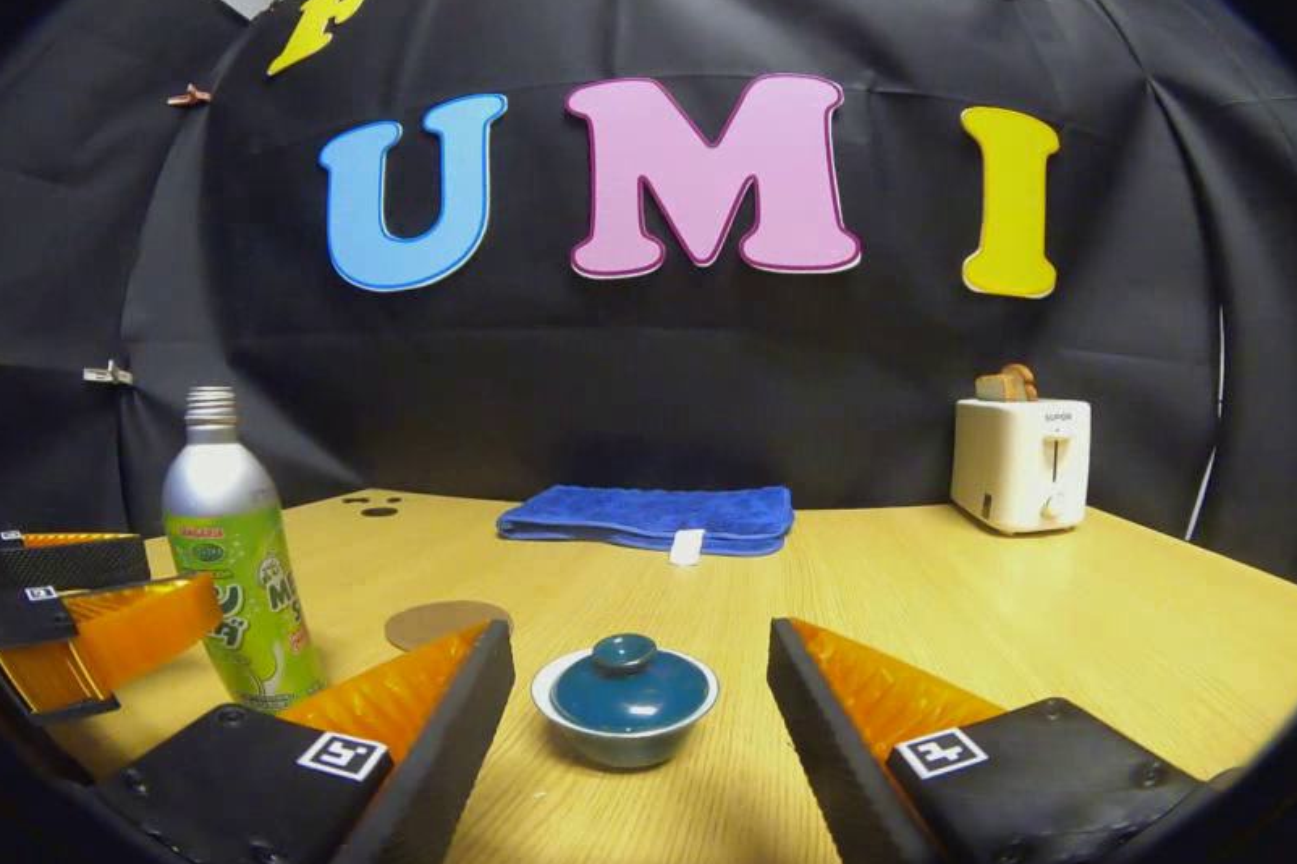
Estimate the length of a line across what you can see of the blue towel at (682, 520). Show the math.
True size ≈ 35.1 cm
Opposite edges: (498, 520), (793, 520)
Apparent size = 793 - 498 = 295 px
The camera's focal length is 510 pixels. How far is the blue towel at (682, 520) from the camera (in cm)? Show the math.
Depth = focal length * true size / apparent size = 510 * 35.1 / 295 = 60.7 cm
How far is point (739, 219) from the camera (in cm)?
60.1
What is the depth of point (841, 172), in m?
0.560
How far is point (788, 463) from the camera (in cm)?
67.9
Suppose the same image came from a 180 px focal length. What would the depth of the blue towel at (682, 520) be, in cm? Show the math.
Depth = focal length * true size / apparent size = 180 * 35.1 / 295 = 21.4 cm
